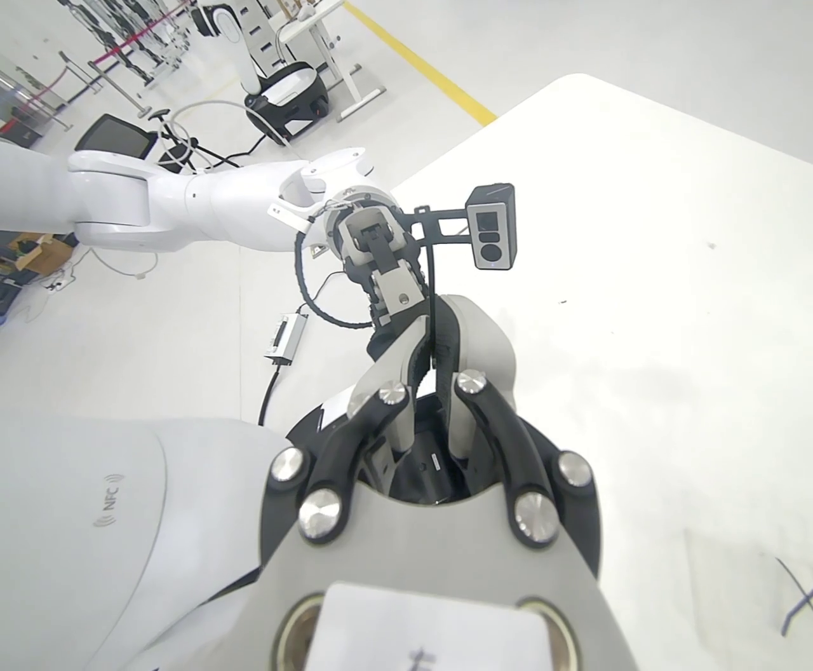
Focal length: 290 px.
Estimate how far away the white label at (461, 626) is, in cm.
4.7
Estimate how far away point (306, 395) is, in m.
1.319
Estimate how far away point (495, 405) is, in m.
0.080
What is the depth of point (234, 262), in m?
2.042
